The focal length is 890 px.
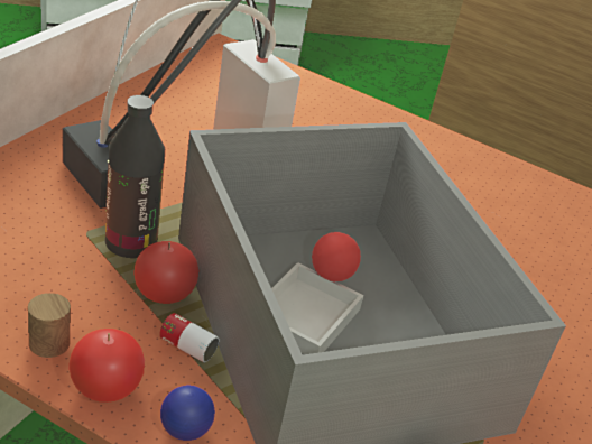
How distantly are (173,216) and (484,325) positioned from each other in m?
0.46

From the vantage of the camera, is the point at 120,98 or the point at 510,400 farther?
the point at 120,98

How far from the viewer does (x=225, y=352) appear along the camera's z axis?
1.02m

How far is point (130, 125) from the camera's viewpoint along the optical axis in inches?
41.75

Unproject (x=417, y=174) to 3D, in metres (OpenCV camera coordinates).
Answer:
(0.159, -0.062, 1.168)

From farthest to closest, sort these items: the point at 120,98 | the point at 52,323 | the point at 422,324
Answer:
the point at 120,98
the point at 422,324
the point at 52,323

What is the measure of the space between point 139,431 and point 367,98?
861mm

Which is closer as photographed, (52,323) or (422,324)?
(52,323)

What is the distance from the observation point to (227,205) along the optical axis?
3.245 feet

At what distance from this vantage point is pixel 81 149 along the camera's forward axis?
48.37 inches

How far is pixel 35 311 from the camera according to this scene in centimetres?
97.3

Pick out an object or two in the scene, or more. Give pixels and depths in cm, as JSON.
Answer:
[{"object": "cylinder", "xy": [48, 324], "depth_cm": 96.8}, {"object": "ball", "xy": [187, 413], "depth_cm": 90.3}, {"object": "bottle", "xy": [135, 182], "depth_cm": 108.3}]

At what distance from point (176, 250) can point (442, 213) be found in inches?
13.07

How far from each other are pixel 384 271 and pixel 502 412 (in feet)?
0.96

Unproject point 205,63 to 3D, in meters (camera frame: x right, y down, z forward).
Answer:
(-0.163, -0.286, 1.619)

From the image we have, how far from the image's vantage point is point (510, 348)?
90.9 centimetres

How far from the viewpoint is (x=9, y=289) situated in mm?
1075

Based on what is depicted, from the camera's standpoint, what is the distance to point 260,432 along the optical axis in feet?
3.03
